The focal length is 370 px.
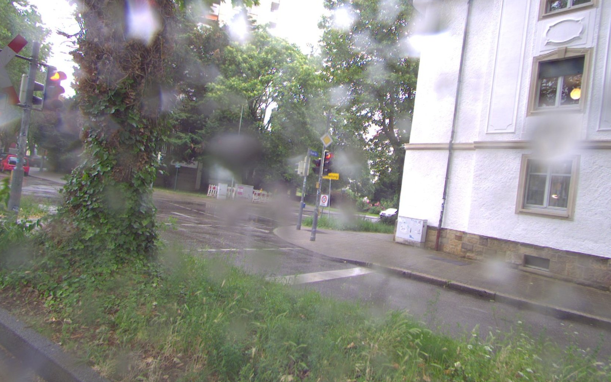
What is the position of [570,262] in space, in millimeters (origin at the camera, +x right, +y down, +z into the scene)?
(7424, 1921, 9965)

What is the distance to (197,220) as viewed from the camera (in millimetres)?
14279

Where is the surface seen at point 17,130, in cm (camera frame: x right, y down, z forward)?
(-528, -108, 690)

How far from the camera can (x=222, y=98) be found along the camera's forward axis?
32.3 metres

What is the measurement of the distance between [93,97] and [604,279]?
119 ft

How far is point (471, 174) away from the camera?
12716 millimetres

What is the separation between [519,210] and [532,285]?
9.77 feet

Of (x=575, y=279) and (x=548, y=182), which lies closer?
(x=575, y=279)

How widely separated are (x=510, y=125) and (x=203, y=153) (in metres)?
29.6

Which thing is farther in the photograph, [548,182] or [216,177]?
[216,177]

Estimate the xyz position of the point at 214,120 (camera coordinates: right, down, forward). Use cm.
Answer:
(-819, -618, 3350)

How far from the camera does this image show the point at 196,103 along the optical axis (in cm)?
3551

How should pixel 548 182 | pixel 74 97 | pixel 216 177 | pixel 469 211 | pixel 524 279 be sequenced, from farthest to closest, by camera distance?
pixel 216 177, pixel 74 97, pixel 469 211, pixel 548 182, pixel 524 279

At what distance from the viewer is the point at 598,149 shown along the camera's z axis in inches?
386

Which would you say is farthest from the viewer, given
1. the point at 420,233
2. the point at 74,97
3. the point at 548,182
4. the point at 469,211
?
the point at 74,97

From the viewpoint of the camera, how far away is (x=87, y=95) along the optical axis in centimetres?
3193

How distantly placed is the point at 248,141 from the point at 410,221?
23641mm

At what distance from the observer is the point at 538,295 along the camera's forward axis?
784 cm

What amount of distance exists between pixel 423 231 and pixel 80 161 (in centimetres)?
4065

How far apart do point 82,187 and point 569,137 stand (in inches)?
1154

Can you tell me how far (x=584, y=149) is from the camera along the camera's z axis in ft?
32.9

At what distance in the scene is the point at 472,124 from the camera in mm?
12887

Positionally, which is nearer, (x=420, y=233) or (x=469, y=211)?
(x=469, y=211)
